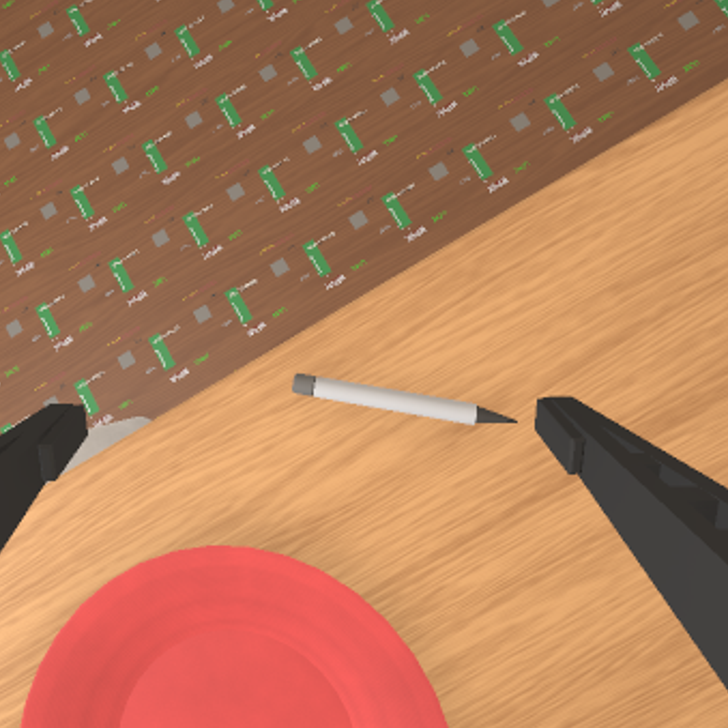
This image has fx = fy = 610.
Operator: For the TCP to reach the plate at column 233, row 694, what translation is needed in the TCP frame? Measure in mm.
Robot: Left: 42 millimetres; down: 257 millimetres; forward: 166 millimetres
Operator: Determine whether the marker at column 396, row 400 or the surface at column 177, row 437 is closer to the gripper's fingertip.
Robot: The marker at column 396, row 400
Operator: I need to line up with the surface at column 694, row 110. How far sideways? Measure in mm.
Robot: Right: 222 millimetres
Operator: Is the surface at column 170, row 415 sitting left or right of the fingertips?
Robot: Left
